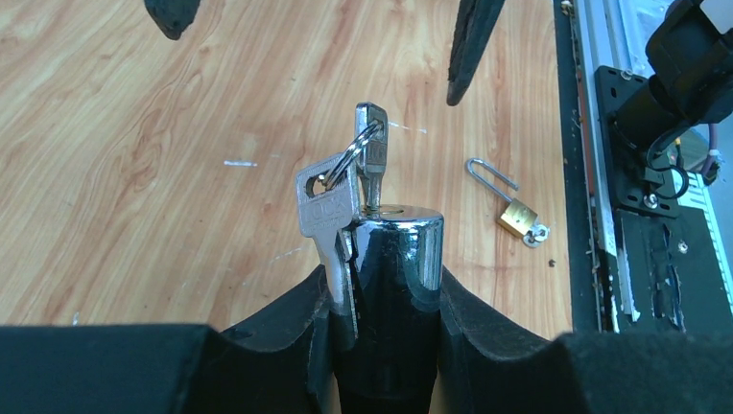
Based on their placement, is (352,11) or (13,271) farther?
(352,11)

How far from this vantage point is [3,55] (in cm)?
36.7

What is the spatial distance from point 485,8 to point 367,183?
0.143 feet

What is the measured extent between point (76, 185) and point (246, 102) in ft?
0.487

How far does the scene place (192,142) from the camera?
354mm

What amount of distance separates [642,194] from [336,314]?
414mm

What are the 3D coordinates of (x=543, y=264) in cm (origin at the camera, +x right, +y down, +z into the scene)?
(15.2, 5.0, 34.7)

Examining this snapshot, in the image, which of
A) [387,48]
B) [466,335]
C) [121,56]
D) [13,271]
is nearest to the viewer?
[466,335]

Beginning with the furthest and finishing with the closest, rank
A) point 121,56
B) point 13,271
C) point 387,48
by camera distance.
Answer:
1. point 387,48
2. point 121,56
3. point 13,271

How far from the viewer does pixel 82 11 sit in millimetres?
404

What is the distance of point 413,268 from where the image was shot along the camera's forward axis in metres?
0.086

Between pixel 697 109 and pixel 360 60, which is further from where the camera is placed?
pixel 360 60

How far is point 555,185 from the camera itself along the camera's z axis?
39.3 cm

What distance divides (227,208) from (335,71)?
0.594 feet

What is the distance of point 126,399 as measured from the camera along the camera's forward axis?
0.031 m

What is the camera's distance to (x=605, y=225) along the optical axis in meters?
0.380

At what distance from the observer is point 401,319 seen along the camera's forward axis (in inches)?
3.41

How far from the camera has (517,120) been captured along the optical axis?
1.403 ft

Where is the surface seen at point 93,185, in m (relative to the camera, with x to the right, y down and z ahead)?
(-0.206, -0.016, 0.323)

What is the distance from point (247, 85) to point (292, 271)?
189 millimetres

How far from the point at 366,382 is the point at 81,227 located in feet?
0.980

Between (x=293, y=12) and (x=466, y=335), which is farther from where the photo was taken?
(x=293, y=12)

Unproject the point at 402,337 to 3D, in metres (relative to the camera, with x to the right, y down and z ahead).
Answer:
(0.008, 0.028, 0.087)
